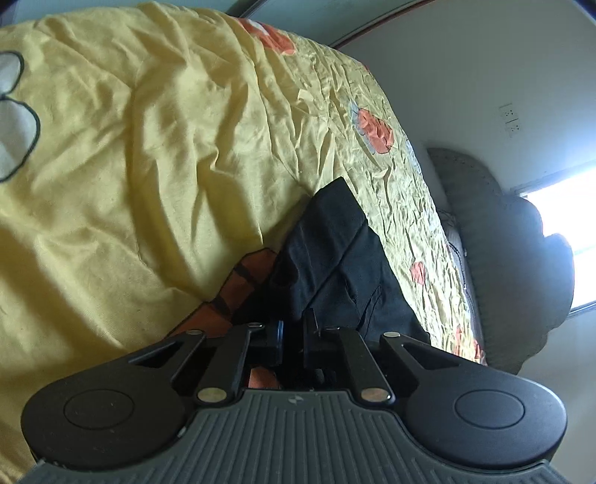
Input: What's the camera's distance to the surface at x=488, y=209?
1. 285.3cm 2. 189.9cm 3. 126.4cm 4. 428.5cm
Output: 3
Input: what is distance of the surface at x=208, y=287 to the camera
1. 13.6cm 2. 22.2cm 3. 36.3cm
Output: 1
Input: From the surface at x=208, y=287, how far is the surface at x=290, y=325?
1. 3.2cm 2. 4.9cm 3. 7.4cm
Output: 2
